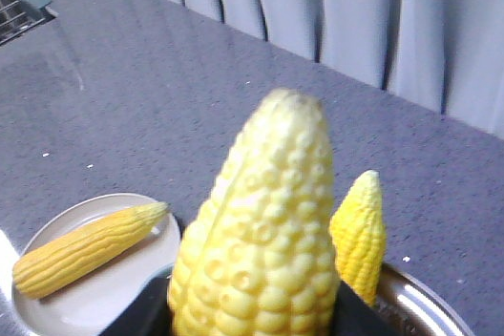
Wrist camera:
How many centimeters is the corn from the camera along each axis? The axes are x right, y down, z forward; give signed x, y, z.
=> (-21.6, 7.8, 51.1)
